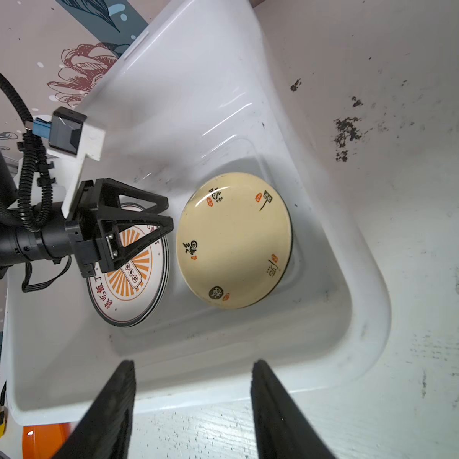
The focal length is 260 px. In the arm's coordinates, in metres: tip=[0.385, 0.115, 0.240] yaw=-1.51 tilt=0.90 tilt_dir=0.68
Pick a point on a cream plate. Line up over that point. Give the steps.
Cream plate: at (233, 236)
Where the gripper would land: (316, 317)
Gap right in the image ≈ -0.082 m
Gap up in the image ≈ 0.087 m
Image right, in the arm's axes = (cos(yaw), sin(yaw)) = (cos(-1.51), sin(-1.51)) = (0.061, -0.998)
Image up, in the arm's axes = (-sin(yaw), cos(yaw)) = (0.998, 0.061)
Move = gap right × image right + gap up × image up = -0.082 × (0.061, -0.998) + 0.087 × (0.998, 0.061) = (0.082, 0.087) m
Target = tip + move = (0.385, 0.115) + (0.082, 0.087) = (0.467, 0.202) m
Length of the move = √(0.082² + 0.087²) = 0.120 m
Lined up already (within 0.02 m)? 0.120 ≥ 0.02, so no
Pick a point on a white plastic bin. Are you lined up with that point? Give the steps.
White plastic bin: at (190, 102)
Where the gripper would land: (316, 317)
Gap right in the image ≈ -0.109 m
Gap up in the image ≈ 0.245 m
Image right, in the arm's axes = (cos(yaw), sin(yaw)) = (cos(-1.51), sin(-1.51)) = (0.061, -0.998)
Image up, in the arm's axes = (-sin(yaw), cos(yaw)) = (0.998, 0.061)
Move = gap right × image right + gap up × image up = -0.109 × (0.061, -0.998) + 0.245 × (0.998, 0.061) = (0.238, 0.124) m
Target = tip + move = (0.385, 0.115) + (0.238, 0.124) = (0.623, 0.239) m
Length of the move = √(0.238² + 0.124²) = 0.268 m
Lined up (within 0.02 m)? 0.268 ≥ 0.02, so no
